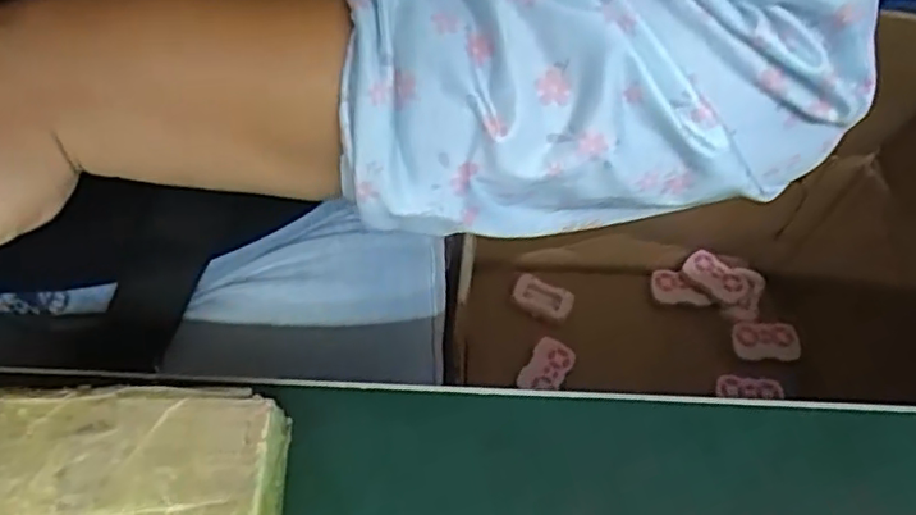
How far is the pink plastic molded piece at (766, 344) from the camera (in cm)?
104.8
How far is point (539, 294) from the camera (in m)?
1.05
